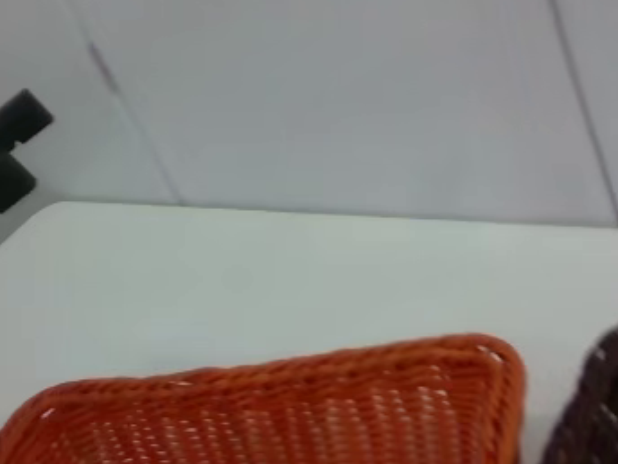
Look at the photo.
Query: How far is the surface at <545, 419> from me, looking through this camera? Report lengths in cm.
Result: 57.6 cm, roughly.
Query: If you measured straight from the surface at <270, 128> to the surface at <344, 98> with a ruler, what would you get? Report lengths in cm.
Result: approx 8.4 cm
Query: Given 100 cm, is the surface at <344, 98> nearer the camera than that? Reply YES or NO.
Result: YES
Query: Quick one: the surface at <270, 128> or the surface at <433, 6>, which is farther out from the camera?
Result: The surface at <270, 128> is further away.
